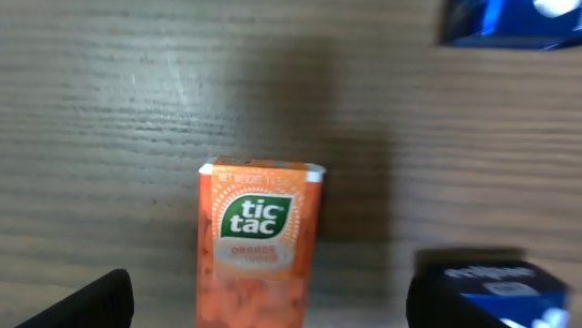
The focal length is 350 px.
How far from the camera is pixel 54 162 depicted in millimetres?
111

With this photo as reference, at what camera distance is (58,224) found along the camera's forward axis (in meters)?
0.115

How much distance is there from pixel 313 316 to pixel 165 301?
0.181ft

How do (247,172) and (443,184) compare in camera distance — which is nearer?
(247,172)

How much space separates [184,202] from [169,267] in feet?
0.083

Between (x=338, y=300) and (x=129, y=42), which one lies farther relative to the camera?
(x=338, y=300)

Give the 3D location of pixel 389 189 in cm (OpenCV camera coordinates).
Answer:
(3.4, 0.9, 12.5)

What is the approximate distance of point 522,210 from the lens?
0.430 ft

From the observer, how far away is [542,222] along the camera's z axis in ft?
0.436

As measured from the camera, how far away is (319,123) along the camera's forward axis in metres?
0.118

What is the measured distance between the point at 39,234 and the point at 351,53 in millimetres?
124

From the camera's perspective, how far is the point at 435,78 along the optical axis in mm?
119

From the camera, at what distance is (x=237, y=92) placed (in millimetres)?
113

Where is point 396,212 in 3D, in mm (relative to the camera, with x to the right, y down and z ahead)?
(37, 17, 126)

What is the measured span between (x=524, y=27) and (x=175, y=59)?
0.100 metres

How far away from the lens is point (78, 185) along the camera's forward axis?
113mm
